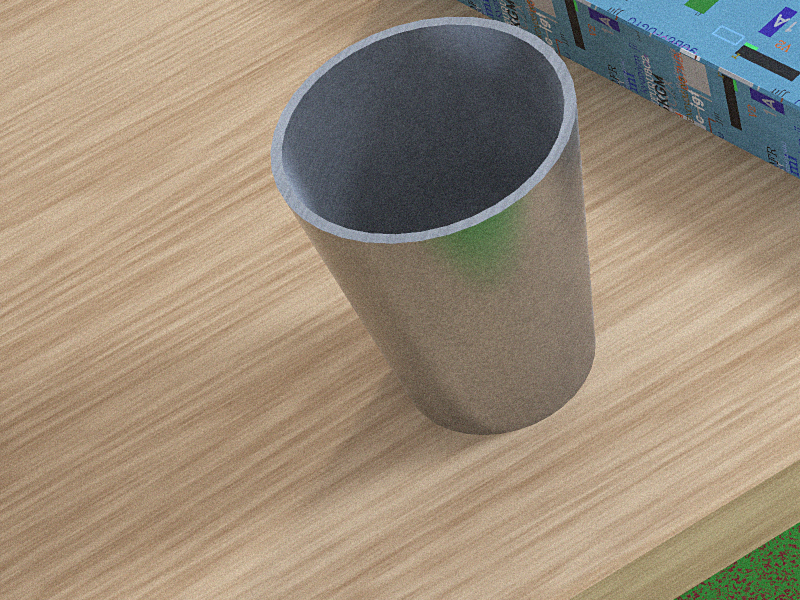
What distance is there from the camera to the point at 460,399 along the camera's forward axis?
60.3 centimetres

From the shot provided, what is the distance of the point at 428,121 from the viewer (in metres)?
0.611

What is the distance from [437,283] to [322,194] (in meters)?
0.055

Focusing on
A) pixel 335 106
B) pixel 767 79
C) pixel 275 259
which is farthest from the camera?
pixel 275 259

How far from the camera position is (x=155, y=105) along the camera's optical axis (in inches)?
29.21

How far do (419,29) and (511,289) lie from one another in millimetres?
77

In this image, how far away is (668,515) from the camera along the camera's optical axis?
586 mm

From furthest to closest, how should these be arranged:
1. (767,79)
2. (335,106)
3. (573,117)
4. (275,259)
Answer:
1. (275,259)
2. (767,79)
3. (335,106)
4. (573,117)

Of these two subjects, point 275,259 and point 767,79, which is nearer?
point 767,79

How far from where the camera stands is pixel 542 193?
54.8 centimetres

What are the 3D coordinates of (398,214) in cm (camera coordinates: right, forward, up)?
(0.0, 62.4, 2.4)

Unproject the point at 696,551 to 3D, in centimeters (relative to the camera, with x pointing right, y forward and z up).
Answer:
(7.9, 59.3, -6.7)

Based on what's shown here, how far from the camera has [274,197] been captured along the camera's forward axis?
0.700 meters

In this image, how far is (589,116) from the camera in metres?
0.689

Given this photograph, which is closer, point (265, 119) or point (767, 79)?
point (767, 79)

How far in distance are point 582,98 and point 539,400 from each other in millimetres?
126

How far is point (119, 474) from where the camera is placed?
2.103 ft

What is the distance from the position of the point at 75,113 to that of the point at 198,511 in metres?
0.181

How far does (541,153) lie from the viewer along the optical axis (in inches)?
23.75

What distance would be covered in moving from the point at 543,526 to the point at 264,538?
0.256 feet

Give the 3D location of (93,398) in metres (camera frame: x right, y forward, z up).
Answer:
(-0.091, 0.663, -0.029)

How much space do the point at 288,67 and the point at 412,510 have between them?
191mm
